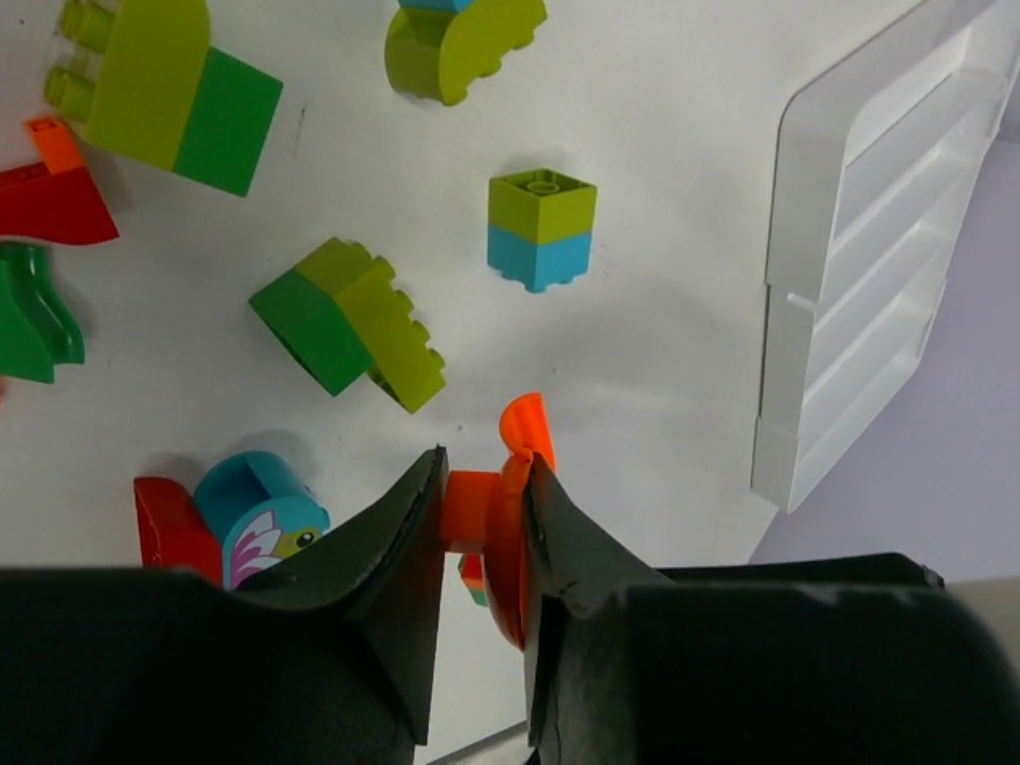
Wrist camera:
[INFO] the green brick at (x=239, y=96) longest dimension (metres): 0.031
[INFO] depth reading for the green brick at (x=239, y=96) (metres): 0.154
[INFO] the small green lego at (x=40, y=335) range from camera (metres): 0.163
